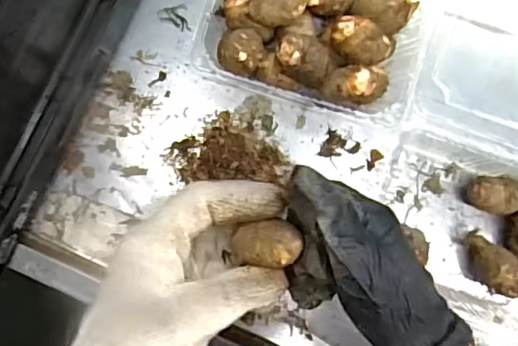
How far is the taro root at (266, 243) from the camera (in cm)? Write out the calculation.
Opposite edges: (230, 243), (303, 243)
Actual span ≈ 3.9 cm
Span in the image = 303 - 230 = 73 px
Focal length ≈ 520 px
Distance from the camera = focal length * actual span / span in the image = 520 * 3.9 / 73 = 27.8 cm
